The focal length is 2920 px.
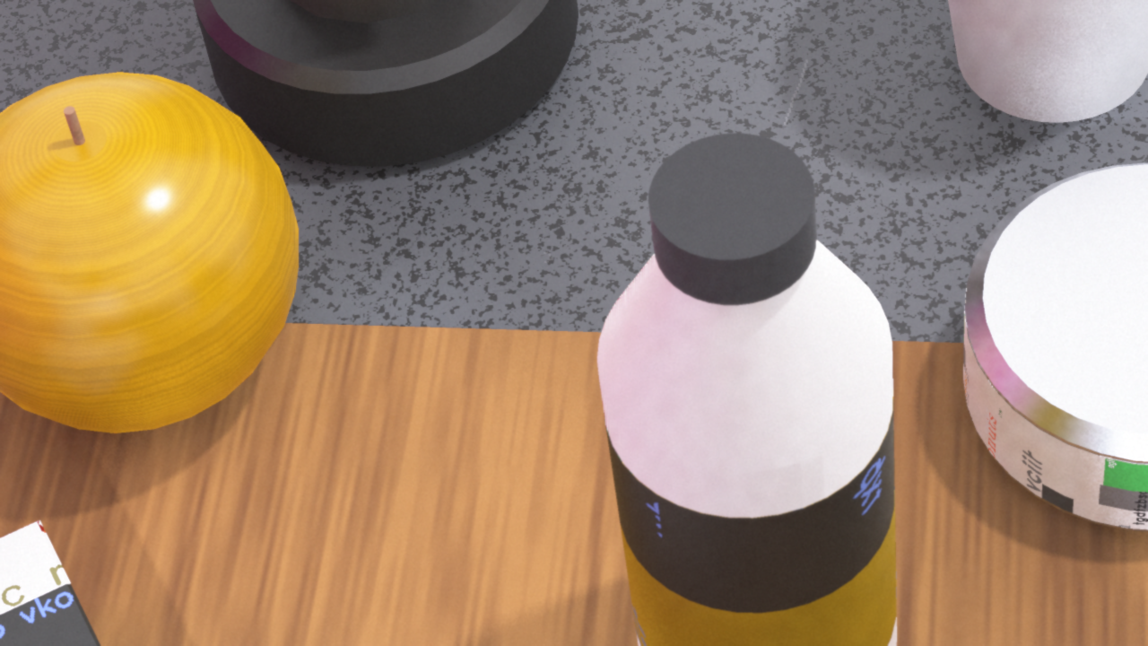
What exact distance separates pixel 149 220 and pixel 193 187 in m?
0.013

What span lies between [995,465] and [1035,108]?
106 mm

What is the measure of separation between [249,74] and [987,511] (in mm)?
214

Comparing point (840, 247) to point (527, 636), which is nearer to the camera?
point (527, 636)

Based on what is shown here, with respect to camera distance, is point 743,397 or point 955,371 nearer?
point 743,397

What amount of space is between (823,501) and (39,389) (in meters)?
0.196

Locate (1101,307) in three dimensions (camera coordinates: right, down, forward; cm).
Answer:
(11.7, -0.3, 64.9)

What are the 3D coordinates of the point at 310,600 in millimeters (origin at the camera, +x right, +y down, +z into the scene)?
(-60, 63, 663)

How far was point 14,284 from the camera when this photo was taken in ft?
2.114

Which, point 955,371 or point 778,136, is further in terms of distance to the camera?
point 778,136

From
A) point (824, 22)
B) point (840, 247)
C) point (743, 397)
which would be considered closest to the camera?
point (743, 397)

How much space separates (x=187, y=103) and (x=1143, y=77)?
0.241 m

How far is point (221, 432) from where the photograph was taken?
2.280ft

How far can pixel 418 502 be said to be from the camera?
0.677 m

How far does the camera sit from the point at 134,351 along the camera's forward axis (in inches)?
25.49

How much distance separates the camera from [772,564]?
1.868 ft

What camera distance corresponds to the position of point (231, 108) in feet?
2.474

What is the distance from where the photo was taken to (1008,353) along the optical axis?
0.644 metres

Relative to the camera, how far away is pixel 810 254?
0.529m

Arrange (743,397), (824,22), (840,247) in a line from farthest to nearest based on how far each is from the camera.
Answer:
1. (824,22)
2. (840,247)
3. (743,397)

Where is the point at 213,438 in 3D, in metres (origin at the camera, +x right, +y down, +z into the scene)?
(-0.085, 0.027, 0.694)

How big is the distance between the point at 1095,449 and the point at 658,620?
0.342 ft

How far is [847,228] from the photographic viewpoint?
28.20 inches
